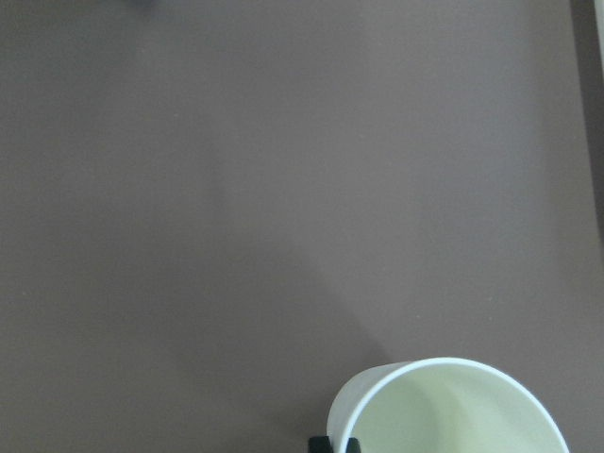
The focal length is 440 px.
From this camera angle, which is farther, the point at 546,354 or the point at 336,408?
the point at 546,354

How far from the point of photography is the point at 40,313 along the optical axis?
0.689 ft

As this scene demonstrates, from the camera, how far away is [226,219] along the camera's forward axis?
0.22 metres

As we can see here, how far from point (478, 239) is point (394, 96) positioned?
0.286 feet

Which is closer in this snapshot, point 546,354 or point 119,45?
point 119,45

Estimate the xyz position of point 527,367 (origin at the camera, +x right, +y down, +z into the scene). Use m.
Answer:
(0.121, 0.074, 0.235)

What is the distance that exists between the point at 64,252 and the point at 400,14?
8.16 inches

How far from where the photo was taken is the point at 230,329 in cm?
21.9

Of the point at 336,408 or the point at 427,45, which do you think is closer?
the point at 336,408

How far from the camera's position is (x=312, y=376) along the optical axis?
8.76 inches

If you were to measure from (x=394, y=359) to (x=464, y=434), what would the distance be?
47mm

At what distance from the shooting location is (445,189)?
23.1 centimetres

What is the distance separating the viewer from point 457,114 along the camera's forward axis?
23.2 centimetres

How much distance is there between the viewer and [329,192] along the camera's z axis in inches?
8.85

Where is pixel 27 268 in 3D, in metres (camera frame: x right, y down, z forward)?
(-0.131, 0.019, 0.210)

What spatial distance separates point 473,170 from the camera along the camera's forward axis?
0.763ft

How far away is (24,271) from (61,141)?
0.07 meters

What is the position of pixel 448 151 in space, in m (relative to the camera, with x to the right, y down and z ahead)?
(0.077, -0.041, 0.231)

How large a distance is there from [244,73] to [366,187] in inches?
3.32

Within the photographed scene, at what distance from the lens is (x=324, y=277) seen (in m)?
0.22

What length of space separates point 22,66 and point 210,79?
9.0 centimetres
